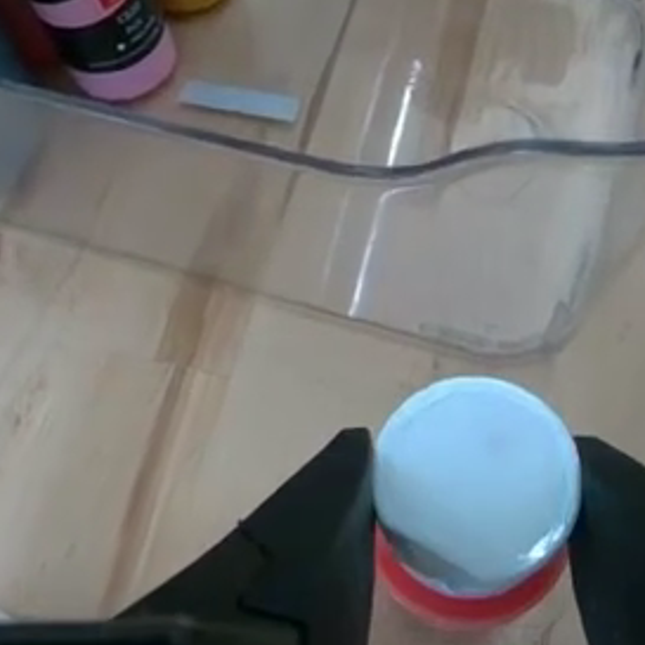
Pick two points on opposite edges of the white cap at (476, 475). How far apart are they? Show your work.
Physical span ≈ 2.7 cm
Edges: (476, 379), (476, 596)
Span in the image = 596 - 379 = 217 px
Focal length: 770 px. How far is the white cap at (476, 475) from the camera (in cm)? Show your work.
Depth = focal length · physical span / span in the image = 770 · 2.7 / 217 = 9.6 cm
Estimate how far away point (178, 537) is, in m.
0.192
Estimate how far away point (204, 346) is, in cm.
21.3
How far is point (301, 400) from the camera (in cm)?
20.6
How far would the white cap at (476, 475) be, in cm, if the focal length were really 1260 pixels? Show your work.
Depth = focal length · physical span / span in the image = 1260 · 2.7 / 217 = 15.7 cm
